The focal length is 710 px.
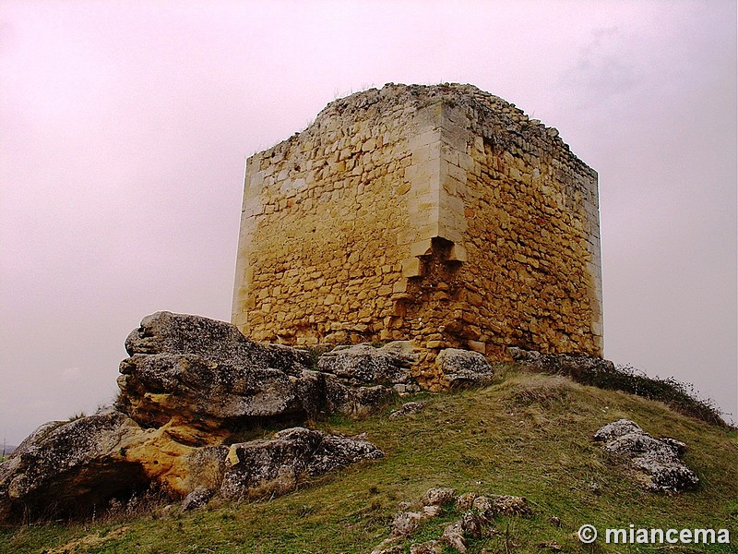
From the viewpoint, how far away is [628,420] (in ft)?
22.5

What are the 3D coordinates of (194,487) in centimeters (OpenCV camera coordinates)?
(-151, 182, 609)

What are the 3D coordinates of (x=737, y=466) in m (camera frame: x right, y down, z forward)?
(3.52, 1.81, 6.74)

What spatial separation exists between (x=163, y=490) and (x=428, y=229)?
437cm

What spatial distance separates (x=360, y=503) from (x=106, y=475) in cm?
272

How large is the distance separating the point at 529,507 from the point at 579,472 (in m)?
1.18

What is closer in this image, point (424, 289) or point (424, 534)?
point (424, 534)

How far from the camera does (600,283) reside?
11633 millimetres

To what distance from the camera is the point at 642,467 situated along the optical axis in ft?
19.4

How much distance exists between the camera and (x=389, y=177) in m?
9.50

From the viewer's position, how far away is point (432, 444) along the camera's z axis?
6.38m

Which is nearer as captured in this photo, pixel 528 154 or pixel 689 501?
pixel 689 501

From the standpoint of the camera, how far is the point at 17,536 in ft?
19.4

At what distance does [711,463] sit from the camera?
6.54 m

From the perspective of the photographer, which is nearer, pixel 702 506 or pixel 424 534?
pixel 424 534

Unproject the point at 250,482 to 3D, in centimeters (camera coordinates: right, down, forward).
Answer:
(-98, 169, 581)

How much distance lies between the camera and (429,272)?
8.88 metres

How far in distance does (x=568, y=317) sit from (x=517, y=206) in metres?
1.98

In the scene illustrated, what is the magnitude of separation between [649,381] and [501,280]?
9.31ft

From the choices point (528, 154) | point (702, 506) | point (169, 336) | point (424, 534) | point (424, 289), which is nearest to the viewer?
point (424, 534)

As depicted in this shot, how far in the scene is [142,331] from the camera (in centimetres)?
723

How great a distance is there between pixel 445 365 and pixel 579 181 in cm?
500

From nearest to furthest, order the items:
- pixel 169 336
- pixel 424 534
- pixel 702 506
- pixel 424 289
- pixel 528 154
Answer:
pixel 424 534 → pixel 702 506 → pixel 169 336 → pixel 424 289 → pixel 528 154
